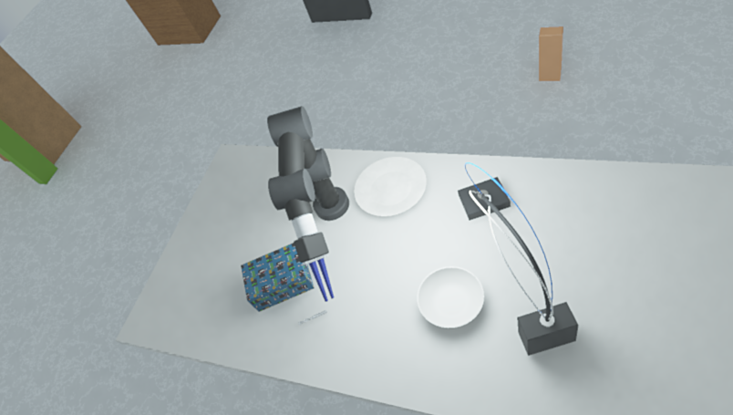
Find the real distance, not the image one, between the box at <275, 278> and the plate at <390, 186>. Use cm. Leave out the unit. 44
Is it the case that the plate at <390, 186> lies farther from the camera than the bowl at <450, 296>? (yes/no) Yes.
Roughly how far is the bowl at <450, 296> from point <549, 202> in the actual scene in cm? Leave out the unit. 38
What's the distance to point <560, 313> from the camera position in cm? Leave out the unit. 111
Distance from camera to point <394, 126>: does it exceed 600 centimetres? (yes/no) No.
